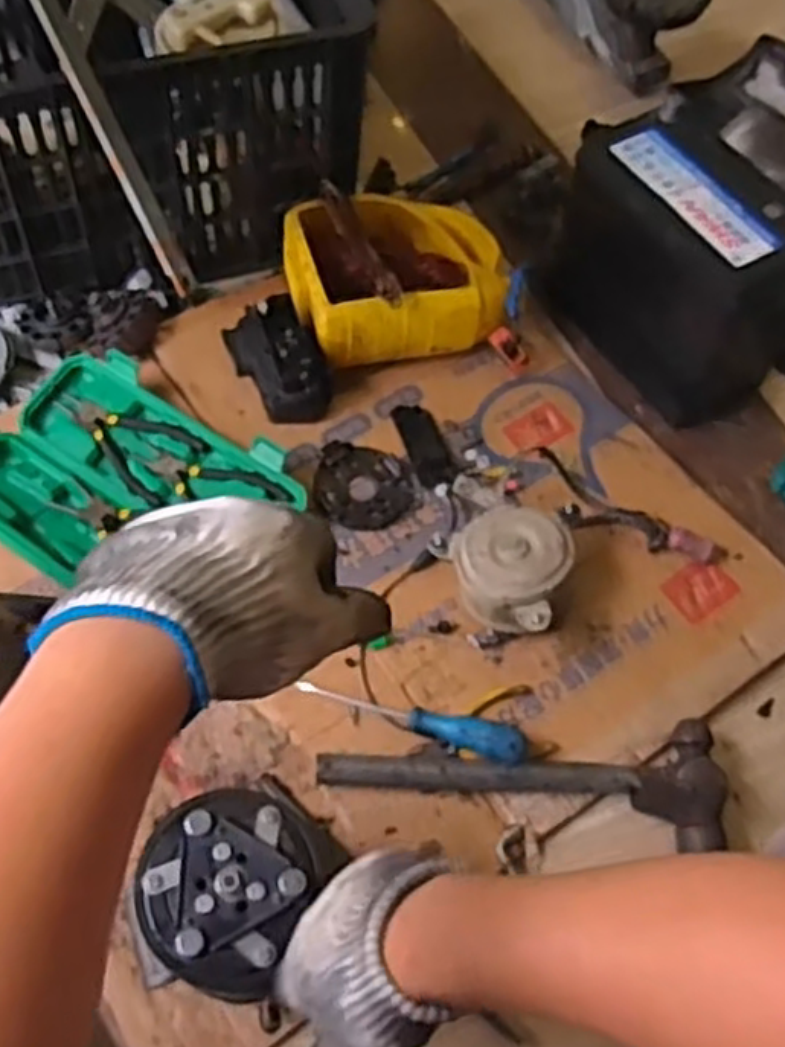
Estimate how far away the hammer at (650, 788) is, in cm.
82.4
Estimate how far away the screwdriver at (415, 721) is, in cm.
85.7
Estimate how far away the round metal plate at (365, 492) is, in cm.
98.6
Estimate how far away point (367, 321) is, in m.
1.00
